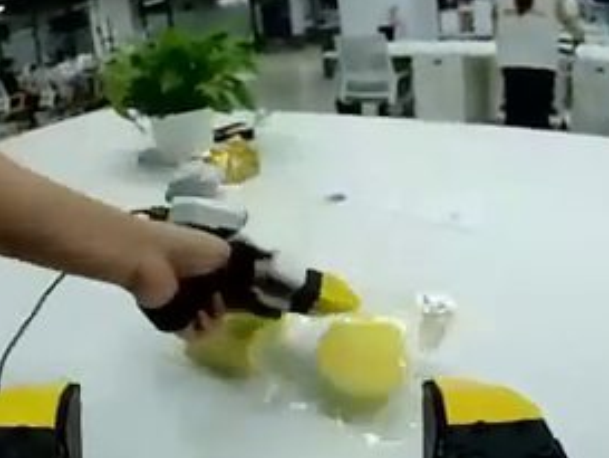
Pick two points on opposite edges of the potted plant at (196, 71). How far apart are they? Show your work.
True size ≈ 27.5 cm
Edge pixels: (142, 117), (234, 39)
Size in pixels = sqrt((234 - 142)^2 + (117 - 39)^2) = 121 px
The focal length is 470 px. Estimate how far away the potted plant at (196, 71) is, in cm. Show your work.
Distance = focal length * true size / size in pixels = 470 * 27.5 / 121 = 106.8 cm
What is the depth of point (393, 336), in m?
0.371
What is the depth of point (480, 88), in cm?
313.1
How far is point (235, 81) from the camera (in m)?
1.066
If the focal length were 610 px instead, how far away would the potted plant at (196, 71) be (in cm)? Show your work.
Distance = focal length * true size / size in pixels = 610 * 27.5 / 121 = 138.6 cm
